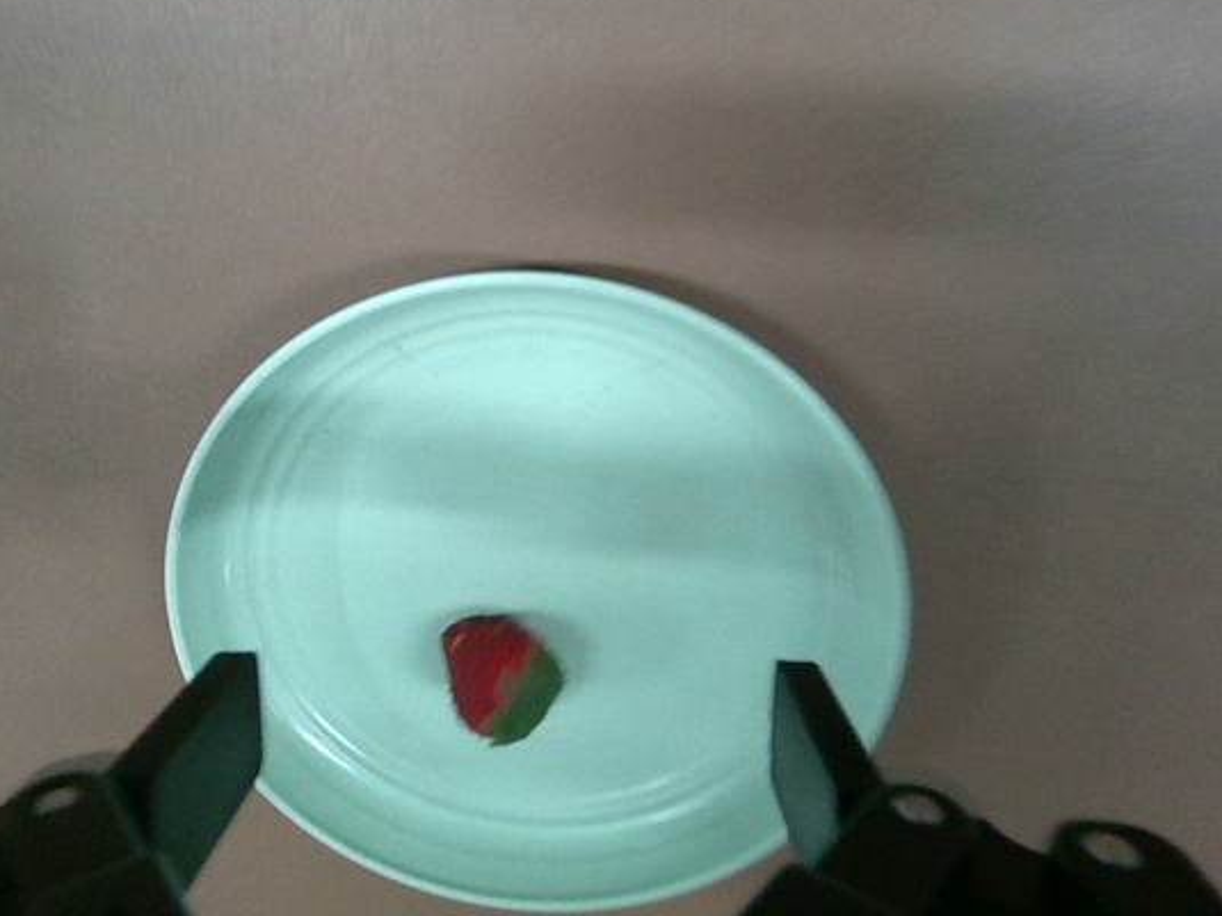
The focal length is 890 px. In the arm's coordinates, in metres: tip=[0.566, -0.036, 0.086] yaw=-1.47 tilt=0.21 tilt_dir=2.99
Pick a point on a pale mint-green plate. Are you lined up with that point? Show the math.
Pale mint-green plate: pixel (521, 439)
Going straight down, the gripper lands at: (553, 509)
Gap right in the picture ≈ -0.008 m
Gap up in the picture ≈ 0.021 m
Picture right, in the arm's axes = (cos(yaw), sin(yaw)) = (cos(-1.47), sin(-1.47)) = (0.101, -0.995)
Picture up, in the arm's axes = (-sin(yaw), cos(yaw)) = (0.995, 0.101)
Move = gap right × picture right + gap up × picture up = -0.008 × (0.101, -0.995) + 0.021 × (0.995, 0.101) = (0.020, 0.010) m
New position = tip + move = (0.566, -0.036) + (0.020, 0.010) = (0.586, -0.026) m
Length of the move = √(0.020² + 0.010²) = 0.022 m
Lined up (within 0.02 m)? 0.022 ≥ 0.02, so no
